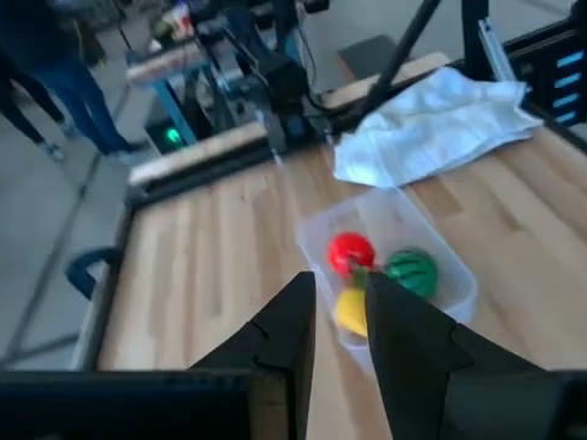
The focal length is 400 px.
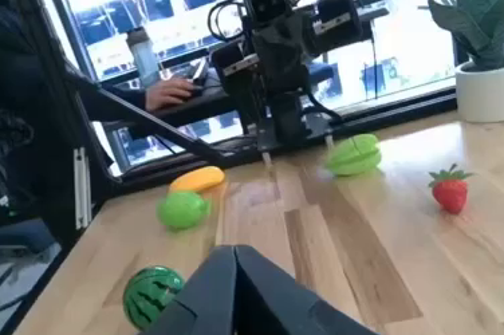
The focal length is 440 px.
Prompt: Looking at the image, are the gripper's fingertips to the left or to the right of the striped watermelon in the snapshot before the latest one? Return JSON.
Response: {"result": "left"}

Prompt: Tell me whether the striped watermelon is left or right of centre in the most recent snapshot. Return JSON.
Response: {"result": "left"}

